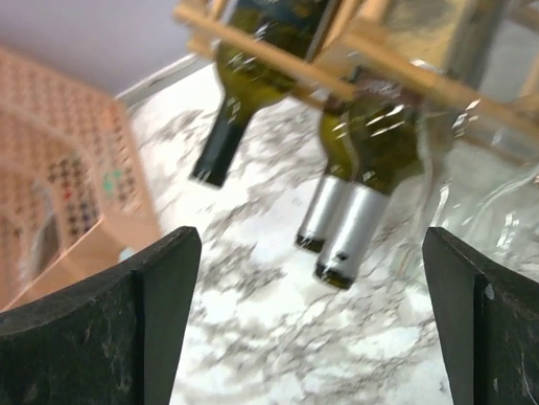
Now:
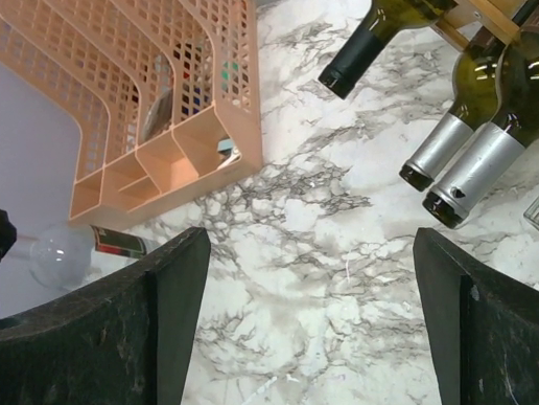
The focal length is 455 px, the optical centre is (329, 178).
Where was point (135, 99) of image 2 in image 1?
[17, 233]
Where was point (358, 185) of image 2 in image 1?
[268, 258]
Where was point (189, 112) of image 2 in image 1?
[80, 231]
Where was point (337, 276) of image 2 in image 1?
[271, 356]
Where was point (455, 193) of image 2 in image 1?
[340, 256]
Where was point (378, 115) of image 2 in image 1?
[268, 186]
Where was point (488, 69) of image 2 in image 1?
[342, 128]
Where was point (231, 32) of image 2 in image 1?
[106, 140]
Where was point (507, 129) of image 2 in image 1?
[369, 184]
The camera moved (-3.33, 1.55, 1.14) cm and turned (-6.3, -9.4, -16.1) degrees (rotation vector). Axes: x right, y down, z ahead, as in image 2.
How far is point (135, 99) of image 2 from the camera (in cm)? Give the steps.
In image 1: (17, 233)
Lens distortion: small
With the camera's turn undone = (17, 233) rotated by (6.3, 9.4, 16.1) degrees = (119, 110)
Disparity in x = 119 - 135 = -16 px
Pixels from centre = 119 - 329 = -210 px
Depth = (focal length * move right - pixels from centre * move ahead) / disparity = (455 * (-3.33) - (-210) * 1.14) / (-16) = (-1515.15 - (-239.4)) / (-16) = -1275.75 / (-16) = 79.7 cm
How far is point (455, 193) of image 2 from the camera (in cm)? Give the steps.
In image 1: (340, 256)
Lens distortion: small
With the camera's turn undone = (340, 256) rotated by (6.3, 9.4, 16.1) degrees = (399, 217)
Disparity in x = 399 - 455 = -56 px
Pixels from centre = 399 - 329 = 70 px
Depth = (focal length * move right - pixels from centre * move ahead) / disparity = (455 * (-3.33) - 70 * 1.14) / (-56) = (-1515.15 - 79.8) / (-56) = -1594.95 / (-56) = 28.5 cm
